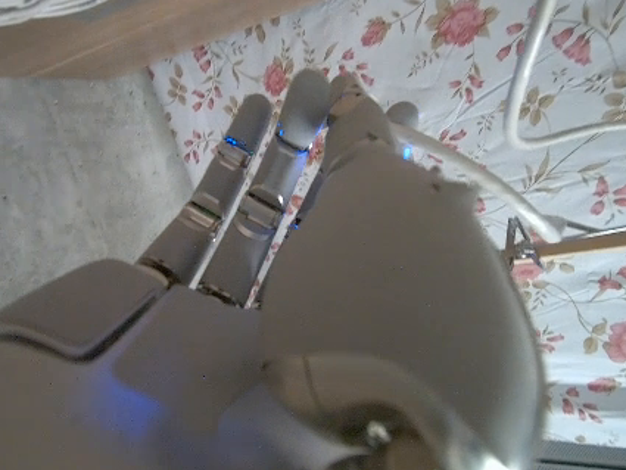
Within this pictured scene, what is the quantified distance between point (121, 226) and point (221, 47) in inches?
14.77

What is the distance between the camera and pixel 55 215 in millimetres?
495

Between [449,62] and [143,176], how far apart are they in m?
0.626

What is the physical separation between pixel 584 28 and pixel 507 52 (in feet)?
0.293

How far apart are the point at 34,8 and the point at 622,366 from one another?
936 mm

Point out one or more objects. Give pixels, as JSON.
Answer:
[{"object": "cable", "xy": [510, 196]}]

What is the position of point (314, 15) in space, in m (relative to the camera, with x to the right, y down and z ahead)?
(0.000, -0.340, 0.553)

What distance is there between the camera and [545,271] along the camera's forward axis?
2.009 feet

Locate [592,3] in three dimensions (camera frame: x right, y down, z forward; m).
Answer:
(0.372, -0.286, 0.478)

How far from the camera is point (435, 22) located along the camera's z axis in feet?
1.714

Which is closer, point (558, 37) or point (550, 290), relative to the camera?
point (558, 37)

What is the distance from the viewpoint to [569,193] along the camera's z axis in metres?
0.562

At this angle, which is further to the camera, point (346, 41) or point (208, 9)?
point (346, 41)

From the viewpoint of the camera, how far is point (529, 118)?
21.27 inches

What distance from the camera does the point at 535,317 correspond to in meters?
0.637

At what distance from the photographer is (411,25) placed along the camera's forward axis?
1.740 feet

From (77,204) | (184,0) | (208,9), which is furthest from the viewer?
(77,204)

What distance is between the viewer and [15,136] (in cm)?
44.9
